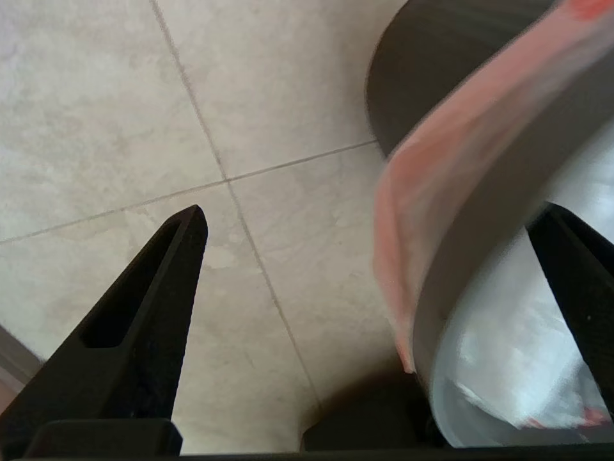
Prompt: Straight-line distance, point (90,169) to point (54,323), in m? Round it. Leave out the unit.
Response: 0.22

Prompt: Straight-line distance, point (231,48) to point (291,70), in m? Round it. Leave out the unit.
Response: 0.05

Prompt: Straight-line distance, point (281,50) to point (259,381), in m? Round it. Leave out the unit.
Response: 0.45

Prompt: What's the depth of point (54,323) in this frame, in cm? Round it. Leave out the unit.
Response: 51

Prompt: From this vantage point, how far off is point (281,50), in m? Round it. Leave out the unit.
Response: 0.36

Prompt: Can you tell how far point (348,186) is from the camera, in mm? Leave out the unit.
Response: 441

